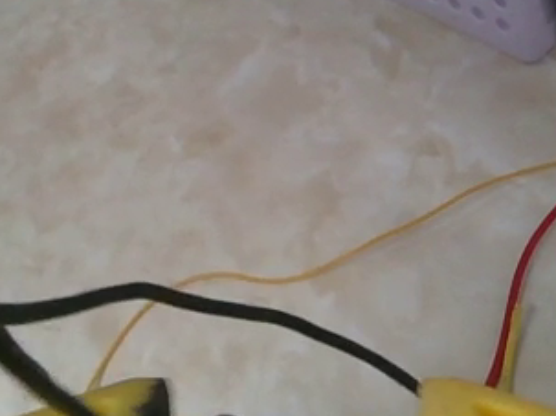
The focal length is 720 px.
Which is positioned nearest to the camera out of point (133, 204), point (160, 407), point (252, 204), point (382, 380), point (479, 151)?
point (160, 407)

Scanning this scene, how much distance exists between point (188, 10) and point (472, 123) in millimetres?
209

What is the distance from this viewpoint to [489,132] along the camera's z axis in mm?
322

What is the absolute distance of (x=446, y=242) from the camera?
297mm

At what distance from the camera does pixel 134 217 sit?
0.358 metres

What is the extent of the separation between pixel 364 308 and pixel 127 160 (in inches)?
6.32

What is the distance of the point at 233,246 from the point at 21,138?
0.560ft

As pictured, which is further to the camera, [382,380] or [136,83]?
[136,83]

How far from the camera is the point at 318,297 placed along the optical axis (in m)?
0.300

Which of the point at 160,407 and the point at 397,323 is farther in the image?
the point at 397,323

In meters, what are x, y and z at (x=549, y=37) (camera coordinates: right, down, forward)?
(0.126, -0.079, 0.326)

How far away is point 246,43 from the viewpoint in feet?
1.350

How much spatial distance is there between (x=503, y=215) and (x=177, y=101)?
191mm

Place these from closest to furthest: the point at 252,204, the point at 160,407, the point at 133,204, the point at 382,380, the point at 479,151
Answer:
1. the point at 160,407
2. the point at 382,380
3. the point at 479,151
4. the point at 252,204
5. the point at 133,204

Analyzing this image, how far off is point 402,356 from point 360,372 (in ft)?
0.056

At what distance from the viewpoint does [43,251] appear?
36.2 centimetres

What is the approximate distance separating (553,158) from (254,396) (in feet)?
0.517

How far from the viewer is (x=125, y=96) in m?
0.416

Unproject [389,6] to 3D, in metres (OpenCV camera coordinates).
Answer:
(0.062, -0.112, 0.392)

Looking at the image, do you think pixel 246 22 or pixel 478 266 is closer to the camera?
pixel 478 266

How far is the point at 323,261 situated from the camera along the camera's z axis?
310 millimetres

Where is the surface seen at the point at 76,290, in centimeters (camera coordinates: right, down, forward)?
(-9.4, 3.8, 34.2)

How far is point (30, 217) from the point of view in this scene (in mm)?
380
